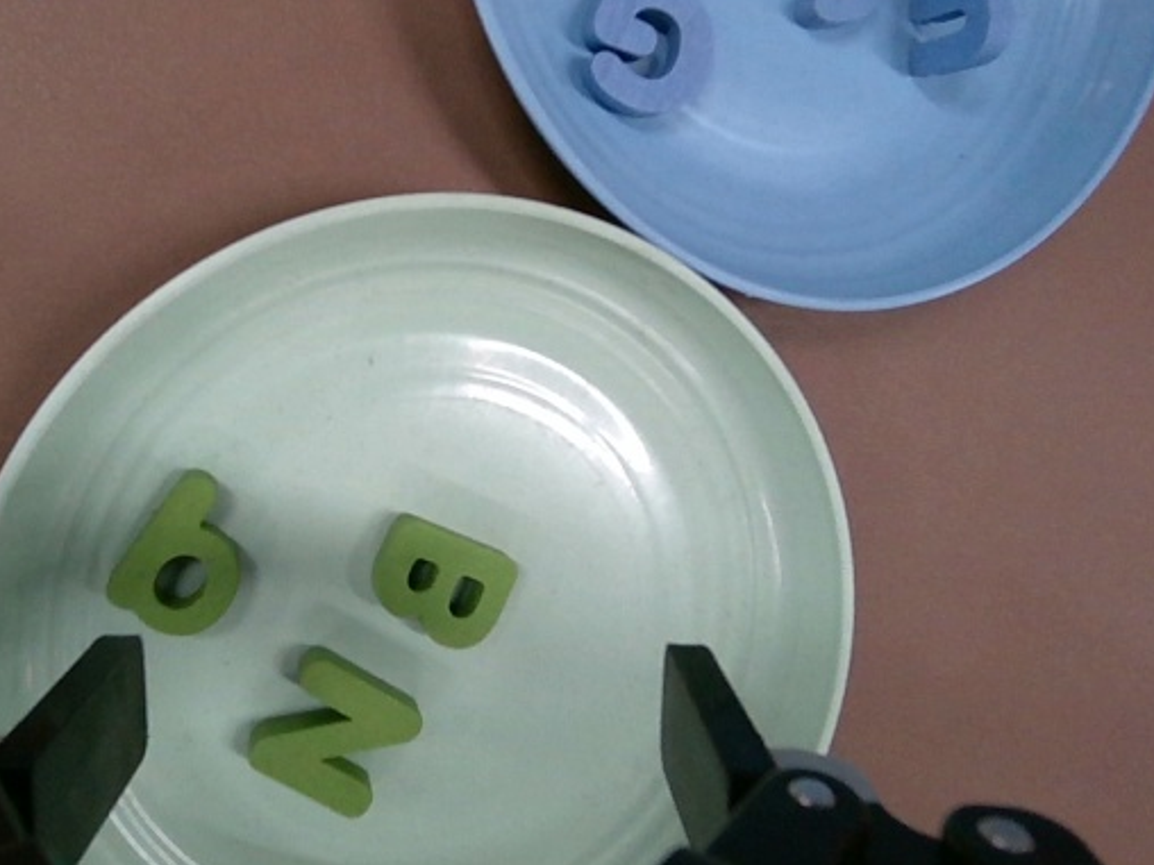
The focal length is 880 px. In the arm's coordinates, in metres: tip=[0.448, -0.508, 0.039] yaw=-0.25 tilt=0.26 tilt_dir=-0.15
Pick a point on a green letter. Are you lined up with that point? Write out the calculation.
Green letter: pixel (300, 750)
Going straight down, the gripper lands at: (369, 607)
Gap right in the picture ≈ -0.018 m
Gap up in the picture ≈ -0.028 m
Picture right, in the arm's axes = (cos(yaw), sin(yaw)) = (cos(-0.25), sin(-0.25)) = (0.969, -0.247)
Picture up, in the arm's axes = (-sin(yaw), cos(yaw)) = (0.247, 0.969)
Move = gap right × picture right + gap up × picture up = -0.018 × (0.969, -0.247) + (-0.028) × (0.247, 0.969) = (-0.024, -0.023) m
Target = tip + move = (0.448, -0.508) + (-0.024, -0.023) = (0.424, -0.531) m
Distance to move = √((-0.024)² + (-0.023)²) = 0.033 m
Lined up (within 0.02 m)? 0.033 ≥ 0.02, so no
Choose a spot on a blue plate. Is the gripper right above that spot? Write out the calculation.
Blue plate: pixel (825, 178)
Going straight down, the gripper lands at: (369, 607)
Gap right in the picture ≈ 0.121 m
Gap up in the picture ≈ 0.101 m
Picture right, in the arm's axes = (cos(yaw), sin(yaw)) = (cos(-0.25), sin(-0.25)) = (0.969, -0.247)
Picture up, in the arm's axes = (-sin(yaw), cos(yaw)) = (0.247, 0.969)
Move = gap right × picture right + gap up × picture up = 0.121 × (0.969, -0.247) + 0.101 × (0.247, 0.969) = (0.142, 0.068) m
Target = tip + move = (0.448, -0.508) + (0.142, 0.068) = (0.590, -0.440) m
Distance to move = √(0.142² + 0.068²) = 0.157 m
Lined up (within 0.02 m)? 0.157 ≥ 0.02, so no
